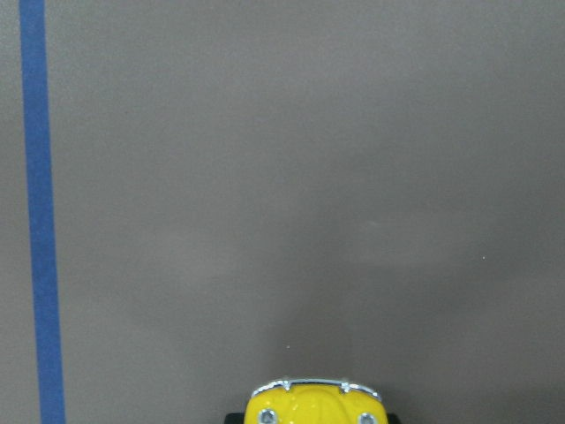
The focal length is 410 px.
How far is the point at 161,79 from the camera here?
174 mm

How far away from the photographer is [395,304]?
0.18 m

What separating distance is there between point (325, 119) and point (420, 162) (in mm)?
45

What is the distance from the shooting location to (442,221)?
17.8 cm

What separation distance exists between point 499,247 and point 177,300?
0.14 meters

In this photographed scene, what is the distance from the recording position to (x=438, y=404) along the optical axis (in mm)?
178

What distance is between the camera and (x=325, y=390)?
0.456 ft

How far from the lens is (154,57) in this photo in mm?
174

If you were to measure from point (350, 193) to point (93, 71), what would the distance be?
121 mm

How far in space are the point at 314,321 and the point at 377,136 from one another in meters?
0.08

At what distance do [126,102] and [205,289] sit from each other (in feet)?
0.28

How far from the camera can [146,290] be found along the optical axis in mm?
174

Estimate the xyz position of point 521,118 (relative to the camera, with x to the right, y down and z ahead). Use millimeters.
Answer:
(104, -41, 178)

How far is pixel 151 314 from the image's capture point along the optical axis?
0.573 ft

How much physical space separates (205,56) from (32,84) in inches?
2.91

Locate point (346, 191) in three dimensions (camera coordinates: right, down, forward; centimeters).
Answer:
(2.8, -1.0, 17.6)

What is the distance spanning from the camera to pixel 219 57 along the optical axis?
0.573ft

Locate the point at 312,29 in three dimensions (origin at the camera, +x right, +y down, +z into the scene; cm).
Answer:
(1.3, -7.9, 17.6)
